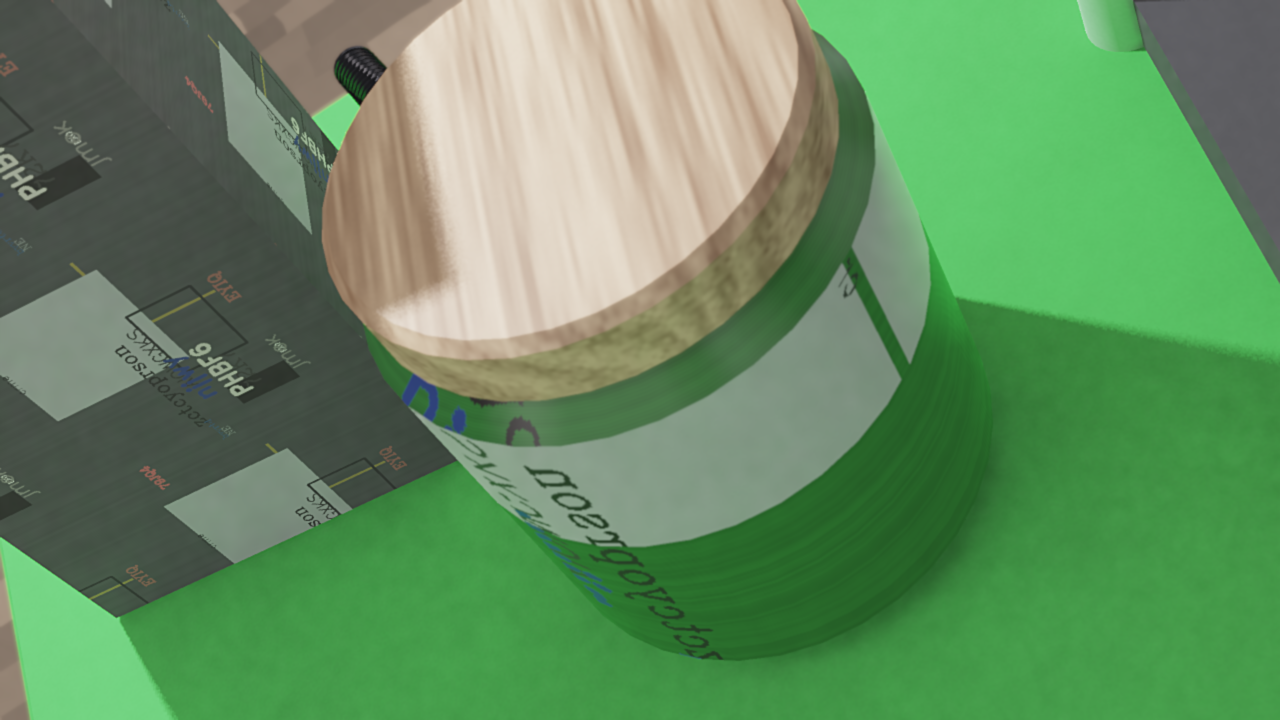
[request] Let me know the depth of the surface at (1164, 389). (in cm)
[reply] ~30.5 cm.
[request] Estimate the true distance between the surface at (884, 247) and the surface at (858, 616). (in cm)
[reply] ~7.3 cm.
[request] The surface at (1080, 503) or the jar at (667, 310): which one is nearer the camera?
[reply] The jar at (667, 310).
